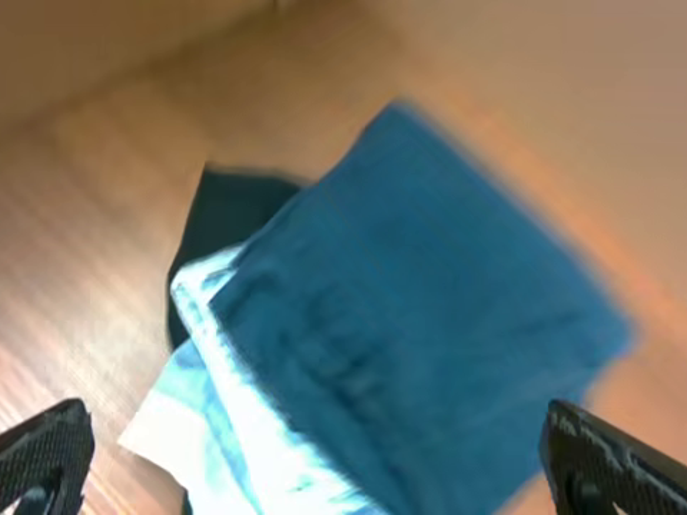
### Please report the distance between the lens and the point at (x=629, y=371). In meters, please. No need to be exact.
0.48m

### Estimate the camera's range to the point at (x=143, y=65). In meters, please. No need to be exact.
0.42m

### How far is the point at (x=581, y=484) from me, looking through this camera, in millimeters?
84mm

